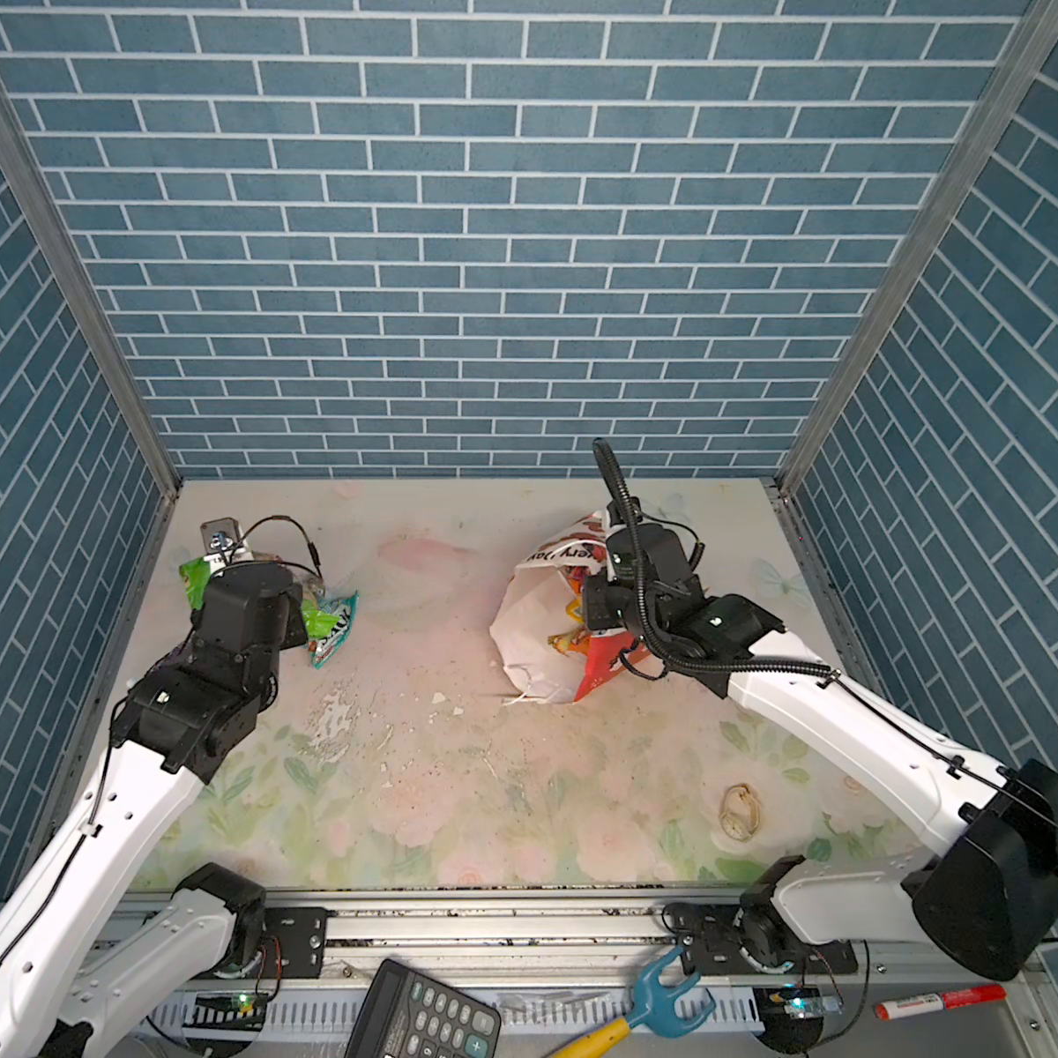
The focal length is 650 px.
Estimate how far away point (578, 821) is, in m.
0.846
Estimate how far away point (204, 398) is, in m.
1.146
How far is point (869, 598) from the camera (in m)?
1.042
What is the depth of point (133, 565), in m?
1.174
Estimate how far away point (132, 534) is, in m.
1.170
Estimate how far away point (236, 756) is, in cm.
90.5
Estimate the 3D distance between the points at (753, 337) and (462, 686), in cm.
72.9
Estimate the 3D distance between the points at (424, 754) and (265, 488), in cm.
61.7
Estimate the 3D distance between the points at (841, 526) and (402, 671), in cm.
79.6
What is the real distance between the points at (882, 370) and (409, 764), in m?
0.940
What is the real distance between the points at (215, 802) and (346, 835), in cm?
18.4
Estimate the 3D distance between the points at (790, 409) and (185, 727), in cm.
111.3
